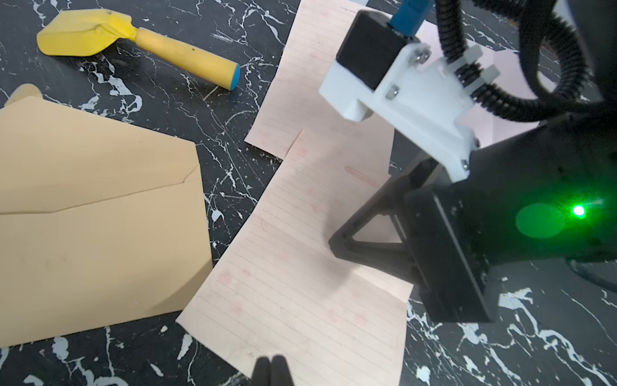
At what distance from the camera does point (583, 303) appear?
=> 28.0 centimeters.
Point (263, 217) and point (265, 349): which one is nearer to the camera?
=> Point (265, 349).
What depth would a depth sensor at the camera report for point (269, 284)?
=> 21.2 centimeters.
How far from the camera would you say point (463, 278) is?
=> 13.8 centimeters.
